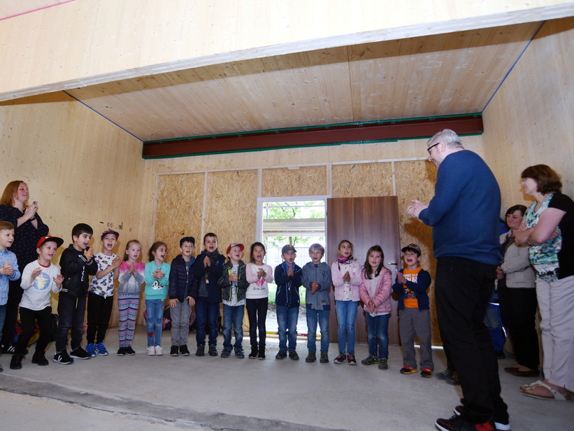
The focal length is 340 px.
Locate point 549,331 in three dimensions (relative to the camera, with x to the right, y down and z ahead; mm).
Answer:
(2072, 921, 2674)

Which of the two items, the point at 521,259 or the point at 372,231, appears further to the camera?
the point at 372,231

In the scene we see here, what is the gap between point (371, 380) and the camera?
10.3 feet

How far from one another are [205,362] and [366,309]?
1842 mm

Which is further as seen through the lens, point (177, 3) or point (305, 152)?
point (305, 152)

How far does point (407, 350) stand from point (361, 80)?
3.40 metres

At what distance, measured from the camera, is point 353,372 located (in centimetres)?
337

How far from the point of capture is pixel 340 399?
2573 mm

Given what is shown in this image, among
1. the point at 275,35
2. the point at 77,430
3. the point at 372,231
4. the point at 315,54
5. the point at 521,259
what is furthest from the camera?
the point at 372,231

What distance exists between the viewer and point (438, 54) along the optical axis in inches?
157

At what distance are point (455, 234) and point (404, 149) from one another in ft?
12.8

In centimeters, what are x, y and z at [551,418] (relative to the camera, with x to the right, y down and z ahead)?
(175, 134, 224)

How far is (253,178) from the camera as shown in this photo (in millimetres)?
6078

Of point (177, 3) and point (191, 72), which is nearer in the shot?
point (177, 3)

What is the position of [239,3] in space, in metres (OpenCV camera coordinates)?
(-0.36, -1.60, 2.54)

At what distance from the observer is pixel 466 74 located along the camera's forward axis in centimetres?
435

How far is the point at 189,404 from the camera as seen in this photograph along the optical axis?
2.40 meters

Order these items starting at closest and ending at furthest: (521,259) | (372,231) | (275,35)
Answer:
(275,35) → (521,259) → (372,231)

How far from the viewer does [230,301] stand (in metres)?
4.00

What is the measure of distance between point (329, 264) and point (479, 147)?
9.73ft

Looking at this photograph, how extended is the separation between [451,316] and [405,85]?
3699mm

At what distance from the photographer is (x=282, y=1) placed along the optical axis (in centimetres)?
243

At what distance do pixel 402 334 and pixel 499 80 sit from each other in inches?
139
